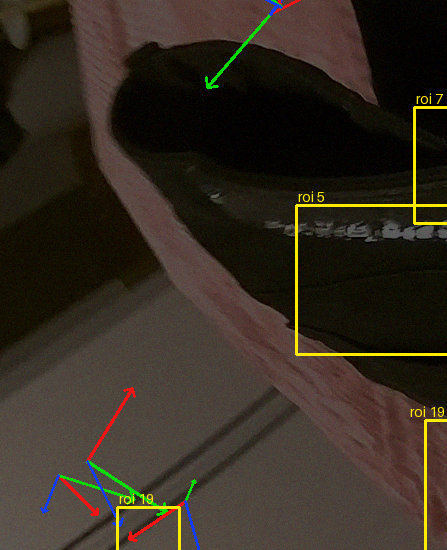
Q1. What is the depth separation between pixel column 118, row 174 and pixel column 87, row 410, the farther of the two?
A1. approximately 81 cm

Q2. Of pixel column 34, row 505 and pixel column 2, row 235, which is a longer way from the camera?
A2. pixel column 2, row 235

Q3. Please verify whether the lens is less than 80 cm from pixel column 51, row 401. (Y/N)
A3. N

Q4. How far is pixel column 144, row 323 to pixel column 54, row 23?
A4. approximately 100 cm

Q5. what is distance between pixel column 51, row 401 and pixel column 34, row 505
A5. approximately 30 cm

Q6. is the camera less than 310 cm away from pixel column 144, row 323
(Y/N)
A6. Y

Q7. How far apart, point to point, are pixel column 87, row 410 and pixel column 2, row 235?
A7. approximately 153 cm

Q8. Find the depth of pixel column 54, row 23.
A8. approximately 176 cm

